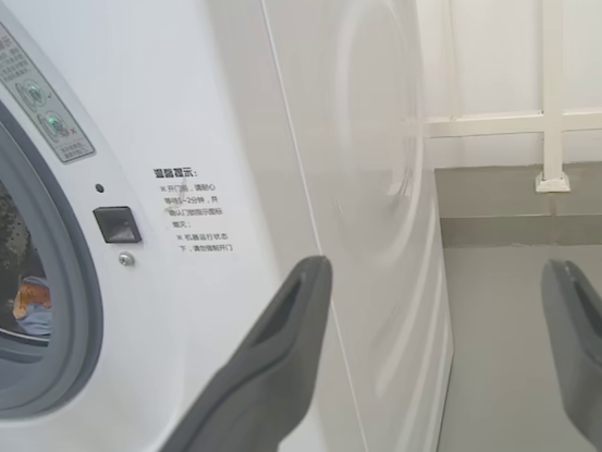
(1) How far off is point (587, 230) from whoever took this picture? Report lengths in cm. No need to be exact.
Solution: Roughly 94 cm from the viewpoint.
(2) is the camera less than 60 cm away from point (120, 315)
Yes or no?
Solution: yes
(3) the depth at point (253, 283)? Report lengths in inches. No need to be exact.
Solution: Estimated at 11 in.
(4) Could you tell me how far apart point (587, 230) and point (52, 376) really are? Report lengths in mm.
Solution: Roughly 887 mm in a straight line.
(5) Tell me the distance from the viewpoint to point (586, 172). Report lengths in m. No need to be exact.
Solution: Roughly 1.07 m from the viewpoint.
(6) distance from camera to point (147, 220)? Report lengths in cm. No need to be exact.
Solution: 29 cm, roughly.
